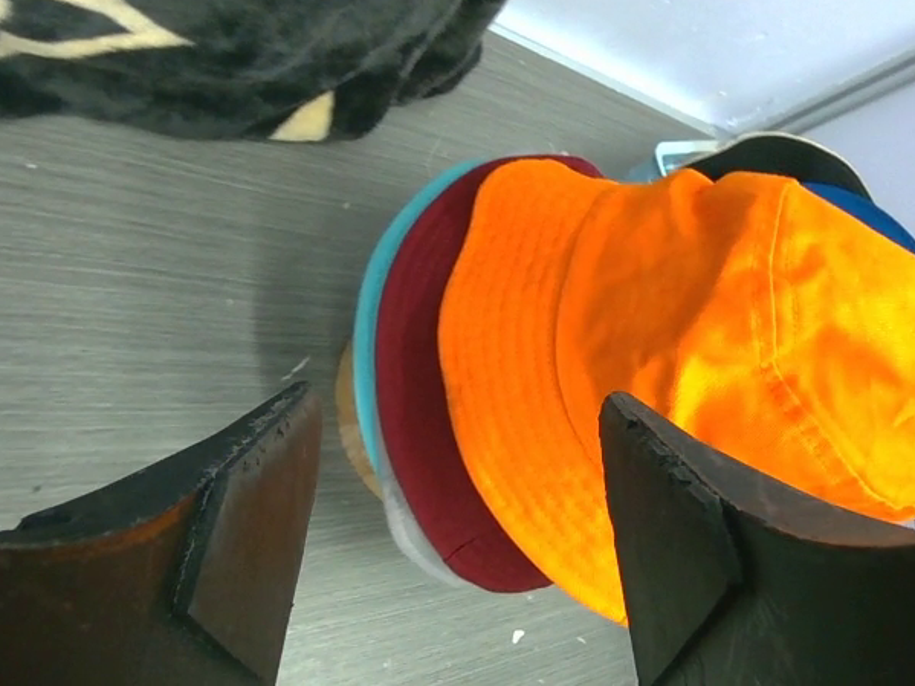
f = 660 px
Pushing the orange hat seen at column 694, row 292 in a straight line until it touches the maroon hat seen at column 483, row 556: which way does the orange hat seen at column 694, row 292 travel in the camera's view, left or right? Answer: left
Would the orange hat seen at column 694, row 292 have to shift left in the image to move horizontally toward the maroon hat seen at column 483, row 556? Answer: yes
